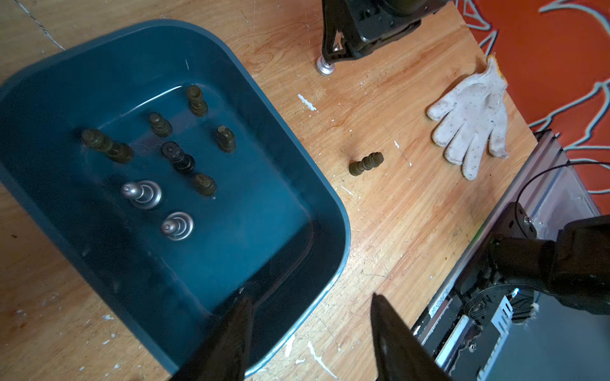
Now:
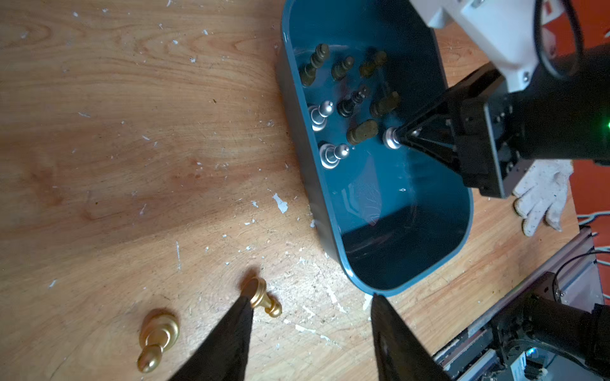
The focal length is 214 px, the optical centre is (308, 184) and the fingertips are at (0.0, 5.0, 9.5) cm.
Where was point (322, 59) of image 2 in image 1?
[96, 144]
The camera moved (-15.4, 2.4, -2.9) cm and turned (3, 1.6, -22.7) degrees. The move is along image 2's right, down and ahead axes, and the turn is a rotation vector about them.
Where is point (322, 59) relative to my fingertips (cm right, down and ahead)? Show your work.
Match in image 1: (96, 144)
Lens distortion: small
Corrected for the turn = (96, 144) rotated by (-3, -1.6, 22.7) degrees = (118, 74)
Disparity in x = 118 - 322 = -204 px
Pixels from centre = 118 - 308 = -190 px
Depth = (focal length · move right - pixels from centre · move ahead) / disparity = (214 · (-15.4) - (-190) · (-2.9)) / (-204) = (-3295.6 - 551) / (-204) = -3846.6 / (-204) = 18.9 cm
Right of the camera ≈ 1.3 cm
Down from the camera ≈ -10.4 cm
From the fingertips = (right, down, depth) - fingertips = (1.3, -10.4, 18.9) - (0.0, 5.0, 9.5) = (1.3, -15.4, 9.4) cm
Would closing now pinch that exact spot? no
